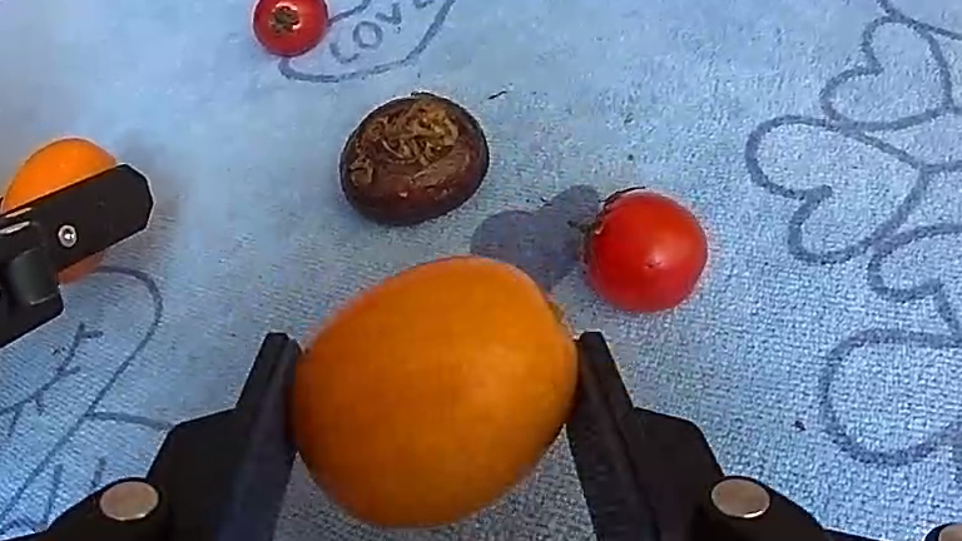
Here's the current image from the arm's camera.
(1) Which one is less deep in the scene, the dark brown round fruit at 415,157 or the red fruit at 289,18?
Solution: the dark brown round fruit
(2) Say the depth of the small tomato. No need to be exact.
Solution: 6 inches
